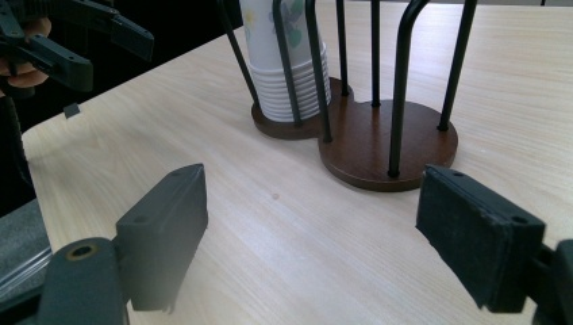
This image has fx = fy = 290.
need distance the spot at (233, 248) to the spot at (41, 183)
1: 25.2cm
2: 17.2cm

1

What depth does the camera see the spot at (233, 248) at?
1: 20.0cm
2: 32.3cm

1

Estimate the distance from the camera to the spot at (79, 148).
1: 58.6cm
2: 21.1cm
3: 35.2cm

3

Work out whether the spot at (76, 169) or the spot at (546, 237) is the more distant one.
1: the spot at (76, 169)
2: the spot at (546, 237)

1

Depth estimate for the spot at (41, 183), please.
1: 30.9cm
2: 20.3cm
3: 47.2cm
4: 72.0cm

1

